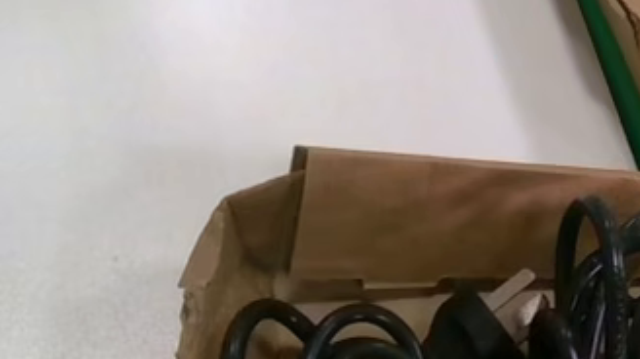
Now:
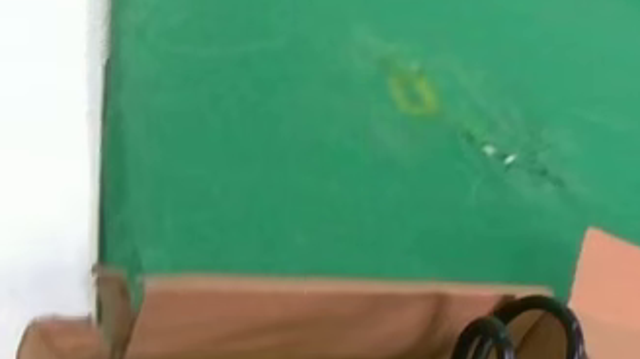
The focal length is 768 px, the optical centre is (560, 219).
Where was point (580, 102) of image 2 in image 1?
out of view
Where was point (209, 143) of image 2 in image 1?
out of view
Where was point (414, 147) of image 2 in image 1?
out of view
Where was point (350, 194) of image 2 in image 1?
out of view
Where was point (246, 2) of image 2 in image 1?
out of view
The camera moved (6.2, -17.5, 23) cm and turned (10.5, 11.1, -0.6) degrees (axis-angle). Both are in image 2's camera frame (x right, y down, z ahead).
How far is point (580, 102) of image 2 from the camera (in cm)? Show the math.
Same point in image 1: out of view, so can't triangulate
Depth by eye ≈ 61.4 cm
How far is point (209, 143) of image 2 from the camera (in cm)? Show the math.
Same point in image 1: out of view, so can't triangulate
Depth by eye ≈ 37.6 cm
